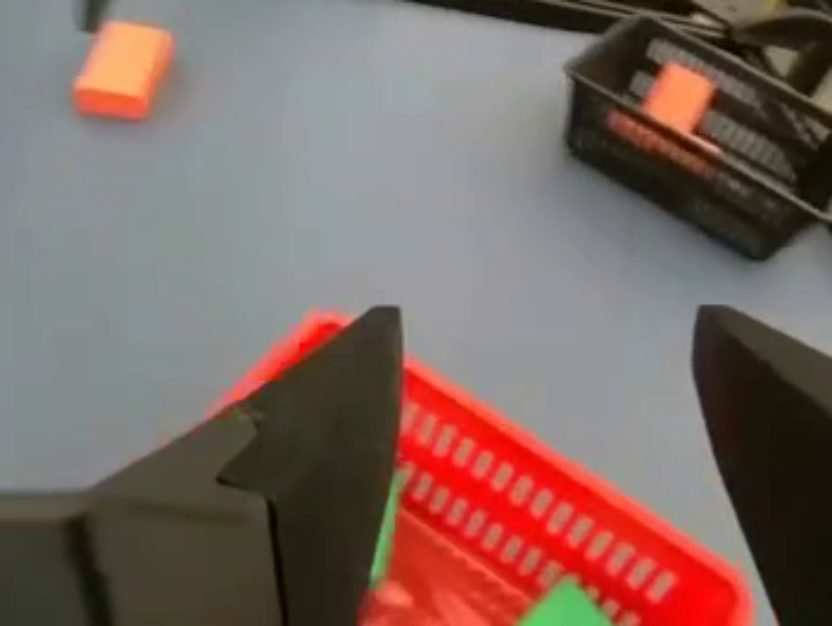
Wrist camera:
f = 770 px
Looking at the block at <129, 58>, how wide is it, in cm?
3.5 cm

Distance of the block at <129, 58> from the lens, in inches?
14.8 in

